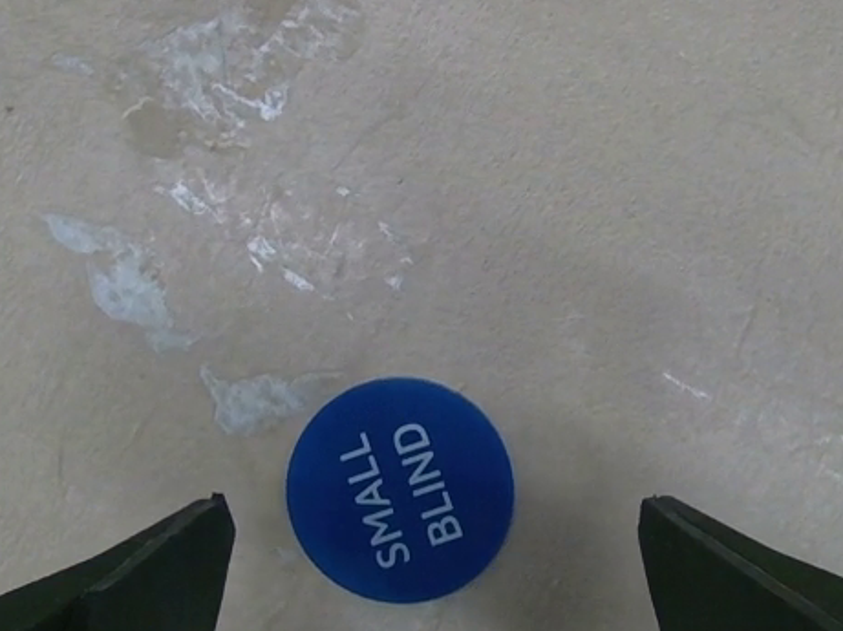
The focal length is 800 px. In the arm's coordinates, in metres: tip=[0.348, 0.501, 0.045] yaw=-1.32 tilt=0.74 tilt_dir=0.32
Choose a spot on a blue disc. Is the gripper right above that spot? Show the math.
Blue disc: pixel (397, 467)
Spot straight below the gripper: (441, 482)
Error right in the picture ≈ -0.009 m
Error up in the picture ≈ 0.003 m
Picture right, in the arm's axes = (cos(yaw), sin(yaw)) = (cos(-1.32), sin(-1.32)) = (0.248, -0.969)
Picture up, in the arm's axes = (-sin(yaw), cos(yaw)) = (0.969, 0.248)
Move = error right · picture right + error up · picture up = -0.009 · (0.248, -0.969) + 0.003 · (0.969, 0.248) = (0.001, 0.009) m
New position = tip + move = (0.348, 0.501) + (0.001, 0.009) = (0.349, 0.510) m
Length of the move = √(0.001² + 0.009²) = 0.009 m
Lined up (within 0.02 m)? 0.009 < 0.02, so yes
